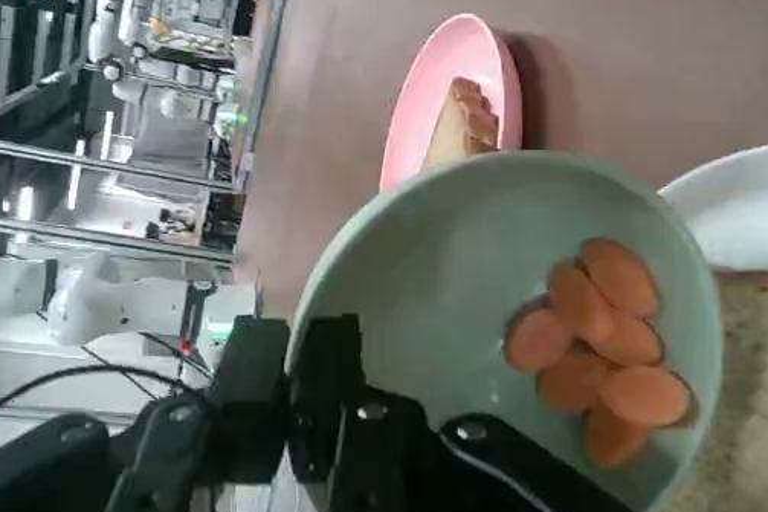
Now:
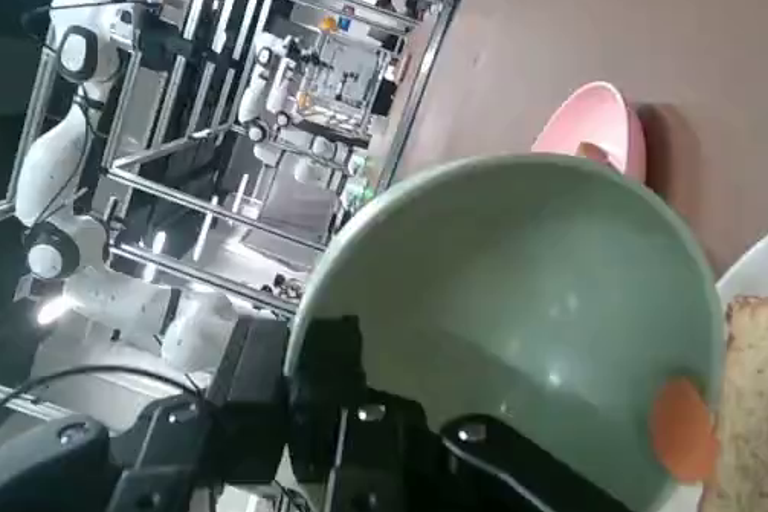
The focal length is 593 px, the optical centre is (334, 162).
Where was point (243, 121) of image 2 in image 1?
[96, 60]
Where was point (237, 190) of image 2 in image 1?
[103, 129]
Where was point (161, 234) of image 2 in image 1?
[26, 190]
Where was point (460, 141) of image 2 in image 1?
[328, 66]
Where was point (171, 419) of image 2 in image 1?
on the gripper
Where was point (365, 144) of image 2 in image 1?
[231, 65]
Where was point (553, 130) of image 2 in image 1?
[424, 64]
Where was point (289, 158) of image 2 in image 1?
[153, 92]
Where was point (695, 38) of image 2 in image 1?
out of view
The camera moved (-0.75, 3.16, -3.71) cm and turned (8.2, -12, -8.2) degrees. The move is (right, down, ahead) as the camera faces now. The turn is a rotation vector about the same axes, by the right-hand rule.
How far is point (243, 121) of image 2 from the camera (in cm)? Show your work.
Match in image 1: (96, 60)
Lens distortion: small
Without the rotation = (96, 60) rotated by (-8.2, 12, 8.2) degrees = (243, 127)
Shift in y = 127 - 121 = 6 px, too small to triangulate
Depth ~ 317.3 cm
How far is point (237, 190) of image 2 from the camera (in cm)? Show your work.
Match in image 1: (103, 129)
Lens distortion: small
Without the rotation = (103, 129) rotated by (-8.2, 12, 8.2) degrees = (238, 191)
Shift in x = 238 - 237 = 1 px, too small to triangulate
Depth ~ 569.3 cm
